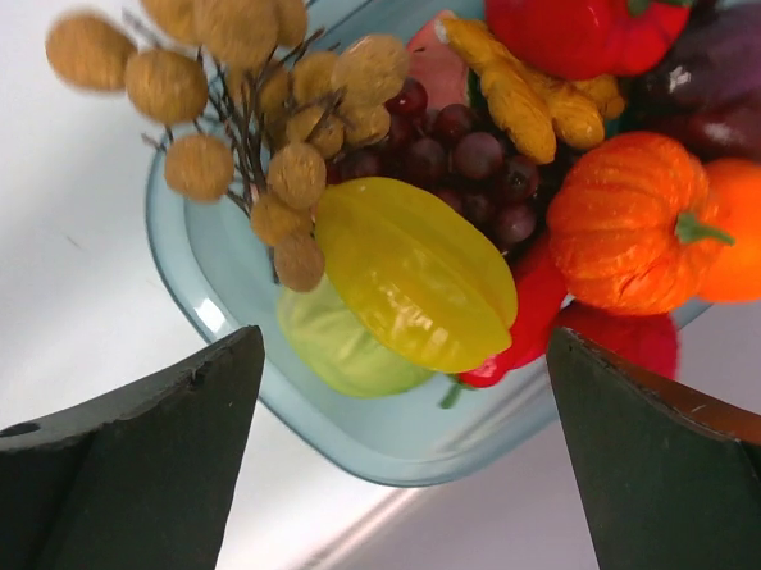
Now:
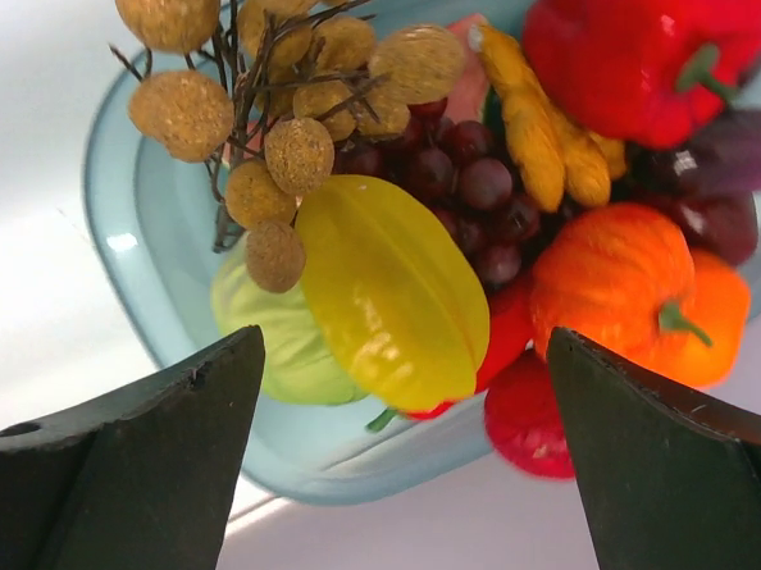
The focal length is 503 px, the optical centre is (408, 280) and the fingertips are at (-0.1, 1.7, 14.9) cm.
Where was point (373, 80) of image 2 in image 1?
[335, 95]
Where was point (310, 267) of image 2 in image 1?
[332, 266]
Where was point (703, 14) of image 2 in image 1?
out of view
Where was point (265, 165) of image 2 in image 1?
[273, 190]
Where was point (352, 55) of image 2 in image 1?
[326, 81]
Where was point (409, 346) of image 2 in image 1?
[437, 315]
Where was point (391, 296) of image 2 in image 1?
[409, 275]
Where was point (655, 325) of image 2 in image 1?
[672, 239]
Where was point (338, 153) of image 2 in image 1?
[330, 164]
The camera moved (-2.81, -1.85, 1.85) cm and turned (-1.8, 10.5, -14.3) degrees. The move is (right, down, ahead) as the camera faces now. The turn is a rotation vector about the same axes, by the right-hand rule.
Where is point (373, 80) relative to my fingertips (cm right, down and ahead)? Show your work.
In image 1: (335, 95)
Lens distortion: small
Corrected for the turn = (335, 95) rotated by (1.8, -10.5, 14.3) degrees = (290, 45)
Parallax in x = 290 - 373 = -83 px
Pixels from centre = 290 - 408 = -118 px
Depth = (focal length × move right - pixels from centre × move ahead) / parallax = (503 × (-2.81) - (-118) × 1.85) / (-83) = (-1413.43 - (-218.3)) / (-83) = -1195.13 / (-83) = 14.4 cm
Right of the camera = (x - centre x) × depth / focal length = (373 - 408) × 14.4 / 503 = -1.0 cm
Down from the camera = (y - centre y) × depth / focal length = (80 - 280) × 14.4 / 503 = -5.7 cm
Offset = (right, down, depth) - fingertips = (-1.0, -5.7, 14.4) - (-0.1, 1.7, 14.9) = (-0.9, -7.4, -0.5) cm
Would closing now pinch that exact spot? no
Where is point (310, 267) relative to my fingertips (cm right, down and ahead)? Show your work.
In image 1: (332, 266)
Lens distortion: small
Corrected for the turn = (332, 266) rotated by (1.8, -10.5, 14.3) degrees = (243, 218)
Parallax in x = 243 - 310 = -67 px
Pixels from centre = 243 - 408 = -165 px
Depth = (focal length × move right - pixels from centre × move ahead) / parallax = (503 × (-2.81) - (-165) × 1.85) / (-67) = (-1413.43 - (-305.25)) / (-67) = -1108.18 / (-67) = 16.5 cm
Right of the camera = (x - centre x) × depth / focal length = (310 - 408) × 16.5 / 503 = -3.2 cm
Down from the camera = (y - centre y) × depth / focal length = (267 - 280) × 16.5 / 503 = -0.4 cm
Offset = (right, down, depth) - fingertips = (-3.2, -0.4, 16.5) - (-0.1, 1.7, 14.9) = (-3.1, -2.1, 1.6) cm
Would closing now pinch that exact spot? no
